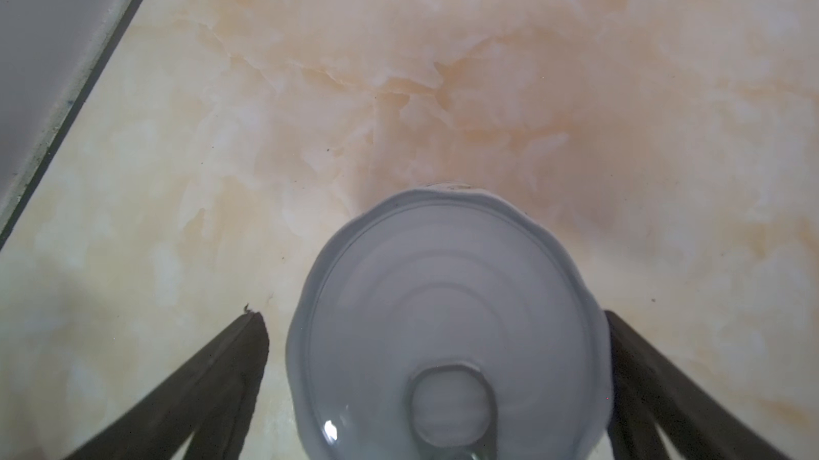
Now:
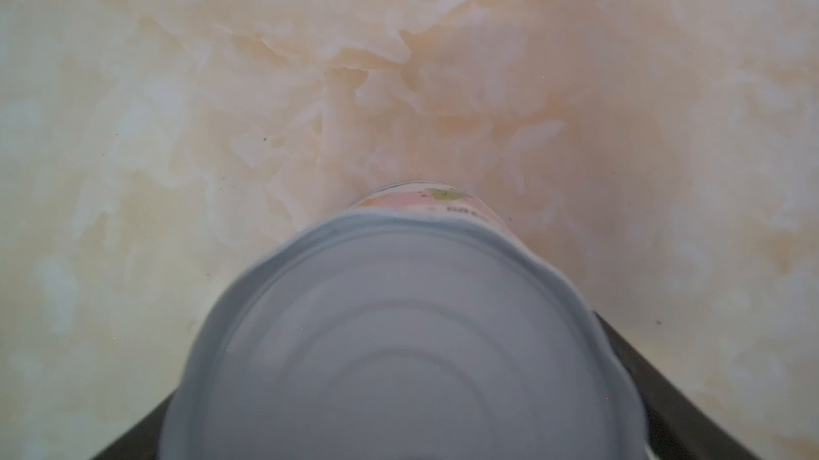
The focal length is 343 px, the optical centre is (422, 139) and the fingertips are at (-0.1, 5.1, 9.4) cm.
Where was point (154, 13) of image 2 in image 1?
[242, 52]
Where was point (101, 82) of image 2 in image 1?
[202, 107]
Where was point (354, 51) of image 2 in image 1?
[398, 80]
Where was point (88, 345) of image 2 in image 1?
[188, 315]
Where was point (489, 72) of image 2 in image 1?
[507, 95]
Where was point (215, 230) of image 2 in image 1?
[288, 222]
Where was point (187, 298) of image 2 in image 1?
[266, 277]
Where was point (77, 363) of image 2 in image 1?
[179, 329]
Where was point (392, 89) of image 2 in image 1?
[428, 109]
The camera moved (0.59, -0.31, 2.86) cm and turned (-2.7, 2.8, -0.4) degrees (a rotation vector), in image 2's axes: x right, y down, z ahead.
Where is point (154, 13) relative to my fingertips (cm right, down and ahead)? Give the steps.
Same point in image 1: (242, 52)
Lens distortion: small
Corrected for the turn = (242, 52) rotated by (2.7, -2.8, 0.4) degrees = (218, 31)
Parallax in x = 218 - 154 = 64 px
Pixels from centre = 218 - 422 = -204 px
Depth = (focal length * move right - pixels from centre * move ahead) / parallax = (343 * 0.59 - (-204) * 2.86) / 64 = (202.37 - (-583.44)) / 64 = 785.81 / 64 = 12.3 cm
Right of the camera: about -9.7 cm
Down from the camera: about -4.2 cm
Offset = (right, down, depth) - fingertips = (-9.7, -4.2, 12.3) - (-0.1, 5.1, 9.4) = (-9.6, -9.3, 2.9) cm
If I closed now, would that point be between the fingertips? no
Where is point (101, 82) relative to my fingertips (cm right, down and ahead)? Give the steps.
Same point in image 1: (202, 107)
Lens distortion: small
Corrected for the turn = (202, 107) rotated by (2.7, -2.8, 0.4) degrees = (176, 88)
Parallax in x = 176 - 101 = 75 px
Pixels from centre = 176 - 422 = -246 px
Depth = (focal length * move right - pixels from centre * move ahead) / parallax = (343 * 0.59 - (-246) * 2.86) / 75 = (202.37 - (-703.56)) / 75 = 905.93 / 75 = 12.1 cm
Right of the camera = (x - centre x) * depth / focal length = (101 - 422) * 12.1 / 343 = -11.3 cm
Down from the camera = (y - centre y) * depth / focal length = (82 - 139) * 12.1 / 343 = -2.0 cm
Offset = (right, down, depth) - fingertips = (-11.3, -2.0, 12.1) - (-0.1, 5.1, 9.4) = (-11.2, -7.1, 2.7) cm
If I closed now, would that point be between the fingertips? no
